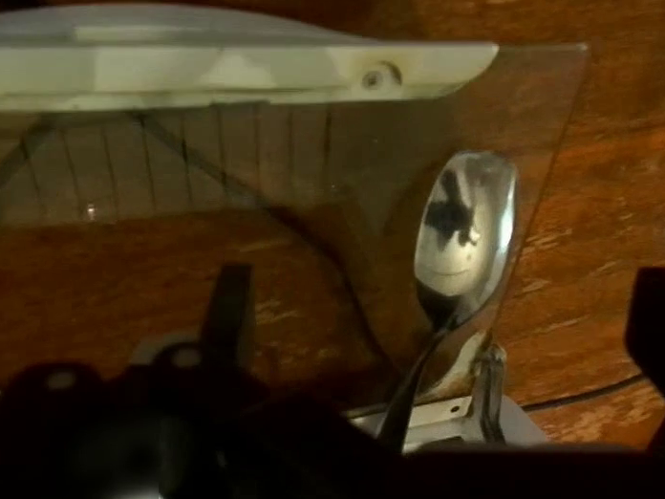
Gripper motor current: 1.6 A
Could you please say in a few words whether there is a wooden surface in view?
Yes, there is.
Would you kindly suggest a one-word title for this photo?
Reflection
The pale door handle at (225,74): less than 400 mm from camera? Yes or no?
Yes.
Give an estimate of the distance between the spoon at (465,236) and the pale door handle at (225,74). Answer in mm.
97 mm.
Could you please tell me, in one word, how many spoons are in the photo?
One
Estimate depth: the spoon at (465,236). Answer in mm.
231 mm.
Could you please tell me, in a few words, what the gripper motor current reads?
It reads 1.6 A.
